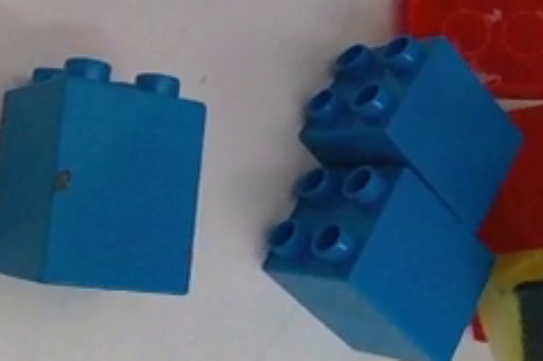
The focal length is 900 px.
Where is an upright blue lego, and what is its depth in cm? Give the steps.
Position in the image: (98, 180)
Edge pixels: (84, 286), (106, 64)
Span in pixels = √((106 − 84)² + (286 − 64)²) = 223 px
Actual span ≈ 4.3 cm
Depth = focal length × actual span ÷ span in pixels = 900 × 4.3 ÷ 223 = 17.4 cm
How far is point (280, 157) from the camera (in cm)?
22.7
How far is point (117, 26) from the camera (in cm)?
20.6
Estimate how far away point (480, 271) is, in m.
0.216
